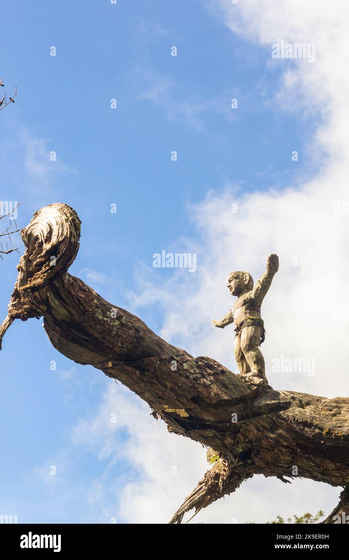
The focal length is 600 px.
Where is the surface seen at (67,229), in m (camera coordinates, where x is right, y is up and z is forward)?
(-1.64, 0.78, 9.19)

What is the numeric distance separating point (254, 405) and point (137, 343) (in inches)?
98.0

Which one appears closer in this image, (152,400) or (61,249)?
(61,249)

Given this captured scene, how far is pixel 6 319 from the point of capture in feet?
31.9

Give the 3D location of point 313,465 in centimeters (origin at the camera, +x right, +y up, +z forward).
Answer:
(249, -333, 1075)

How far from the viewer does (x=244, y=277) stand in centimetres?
1352

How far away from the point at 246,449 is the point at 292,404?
118cm

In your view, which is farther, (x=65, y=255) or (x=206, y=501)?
(x=206, y=501)

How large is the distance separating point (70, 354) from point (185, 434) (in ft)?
8.87

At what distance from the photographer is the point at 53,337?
9992 millimetres

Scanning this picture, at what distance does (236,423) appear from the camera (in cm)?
1070

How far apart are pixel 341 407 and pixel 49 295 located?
18.7 feet

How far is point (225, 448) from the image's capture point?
11.0 metres

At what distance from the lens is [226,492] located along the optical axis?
39.0ft

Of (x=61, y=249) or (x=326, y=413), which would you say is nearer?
(x=61, y=249)

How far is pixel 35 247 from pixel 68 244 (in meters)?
0.68

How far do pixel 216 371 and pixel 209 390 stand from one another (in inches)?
17.8

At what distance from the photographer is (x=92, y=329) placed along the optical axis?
9805 millimetres

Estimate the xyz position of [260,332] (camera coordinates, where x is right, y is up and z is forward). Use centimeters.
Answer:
(182, -112, 1268)

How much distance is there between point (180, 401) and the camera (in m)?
10.5

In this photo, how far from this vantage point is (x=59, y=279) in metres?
9.38
